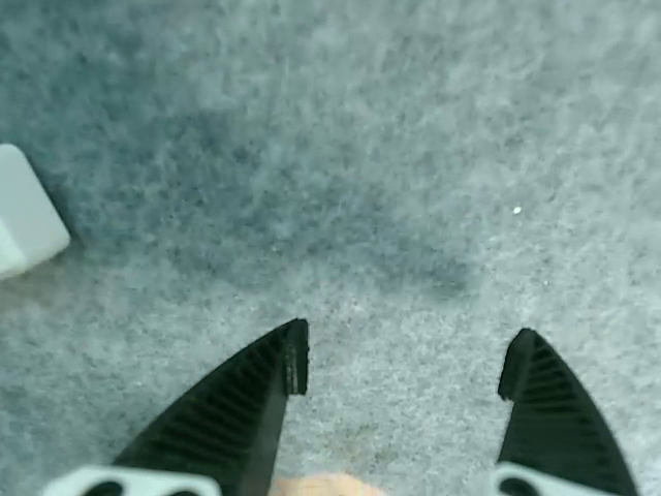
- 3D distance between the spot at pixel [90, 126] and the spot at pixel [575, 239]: 0.13 m.
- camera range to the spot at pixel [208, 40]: 0.11 m.
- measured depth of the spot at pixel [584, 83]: 0.11 m.
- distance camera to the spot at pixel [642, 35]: 0.11 m.
